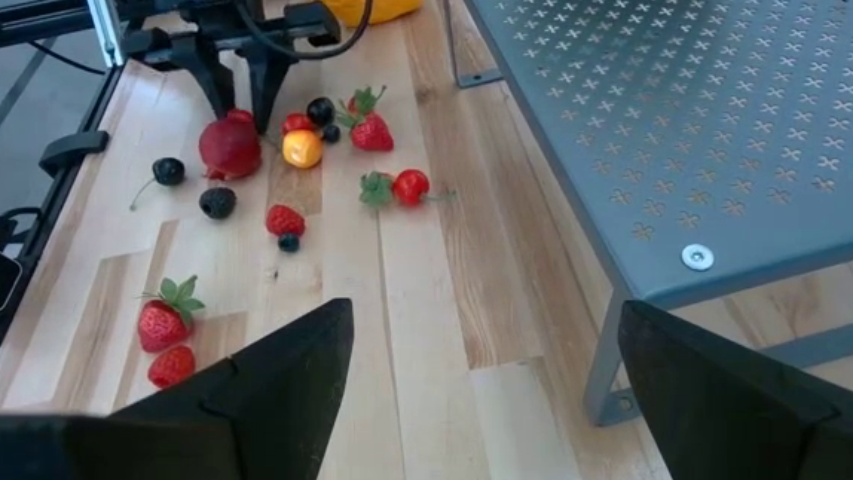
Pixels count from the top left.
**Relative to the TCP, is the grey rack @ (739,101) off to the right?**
yes

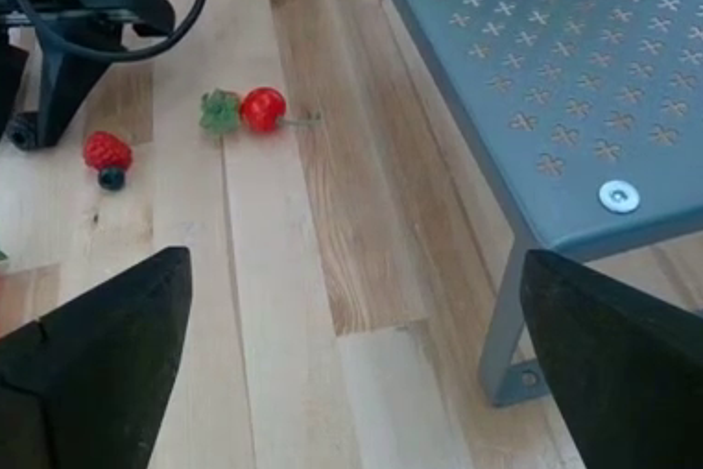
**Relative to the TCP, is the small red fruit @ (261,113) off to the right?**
no

